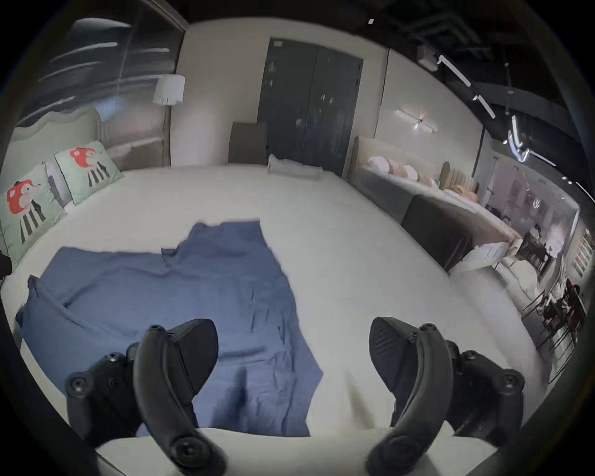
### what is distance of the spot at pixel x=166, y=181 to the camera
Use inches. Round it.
The spot at pixel x=166, y=181 appears at a camera distance of 26 in.

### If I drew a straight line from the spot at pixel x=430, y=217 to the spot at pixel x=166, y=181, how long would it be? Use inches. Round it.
The spot at pixel x=430, y=217 and the spot at pixel x=166, y=181 are 71 in apart.

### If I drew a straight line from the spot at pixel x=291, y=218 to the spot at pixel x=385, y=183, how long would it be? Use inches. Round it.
The distance from the spot at pixel x=291, y=218 to the spot at pixel x=385, y=183 is 72 in.

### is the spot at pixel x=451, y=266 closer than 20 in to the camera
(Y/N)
N

